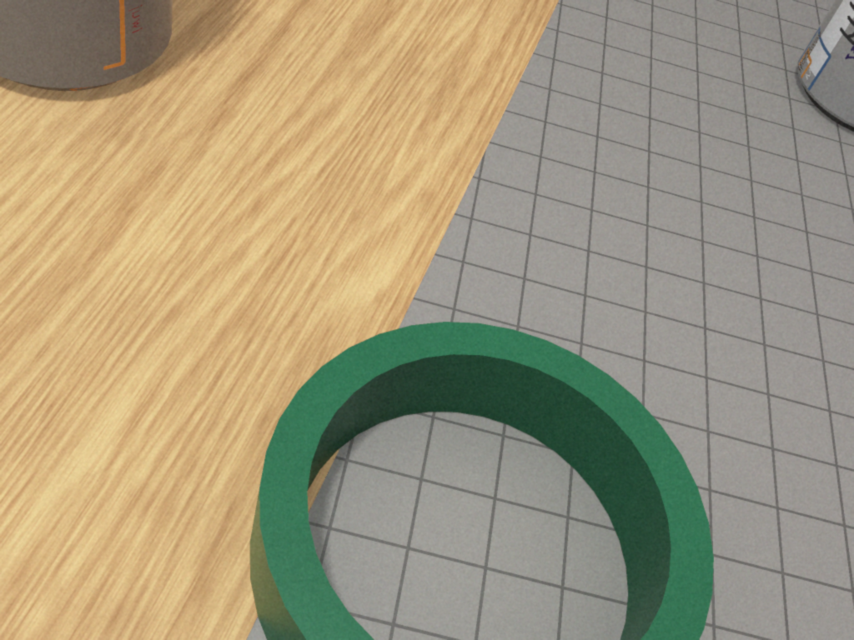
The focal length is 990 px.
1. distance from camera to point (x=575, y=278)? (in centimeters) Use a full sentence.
The scene depth at point (x=575, y=278) is 28.0 cm.
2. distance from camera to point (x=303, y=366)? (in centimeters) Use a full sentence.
The scene depth at point (x=303, y=366) is 24.1 cm.
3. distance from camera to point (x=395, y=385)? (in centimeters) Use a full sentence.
The scene depth at point (x=395, y=385) is 22.4 cm.
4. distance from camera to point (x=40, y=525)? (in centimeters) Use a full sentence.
The scene depth at point (x=40, y=525) is 20.2 cm.
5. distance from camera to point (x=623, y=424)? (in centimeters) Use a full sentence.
The scene depth at point (x=623, y=424) is 22.1 cm.
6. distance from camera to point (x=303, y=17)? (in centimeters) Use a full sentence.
The scene depth at point (x=303, y=17) is 32.8 cm.
